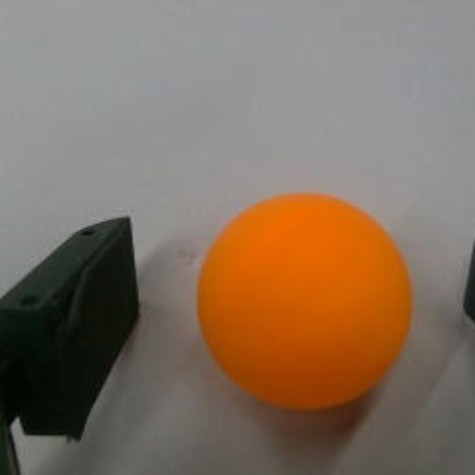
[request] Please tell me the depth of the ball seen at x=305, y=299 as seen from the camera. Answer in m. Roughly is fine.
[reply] 0.07 metres
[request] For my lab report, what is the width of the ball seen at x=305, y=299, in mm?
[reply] 37 millimetres
